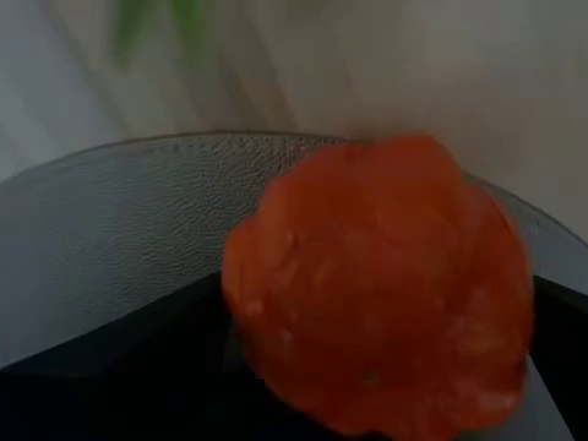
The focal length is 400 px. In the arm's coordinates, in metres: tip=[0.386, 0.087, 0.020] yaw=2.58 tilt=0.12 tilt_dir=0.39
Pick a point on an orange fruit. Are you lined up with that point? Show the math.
Orange fruit: at (373, 282)
Going straight down, the gripper lands at: (382, 293)
Error right in the image: about -0.002 m
Error up in the image: about 0.021 m
Image right, in the arm's axes = (cos(yaw), sin(yaw)) = (cos(2.58), sin(2.58)) = (-0.846, 0.533)
Image up, in the arm's axes = (-sin(yaw), cos(yaw)) = (-0.533, -0.846)
Move = error right * image right + error up * image up = -0.002 * (-0.846, 0.533) + 0.021 * (-0.533, -0.846) = (-0.010, -0.019) m
New position = tip + move = (0.386, 0.087) + (-0.010, -0.019) = (0.376, 0.068) m
Distance to move = sqrt((-0.010)^2 + (-0.019)^2) = 0.021 m
Lined up (within 0.02 m)? 0.021 >= 0.02, so no
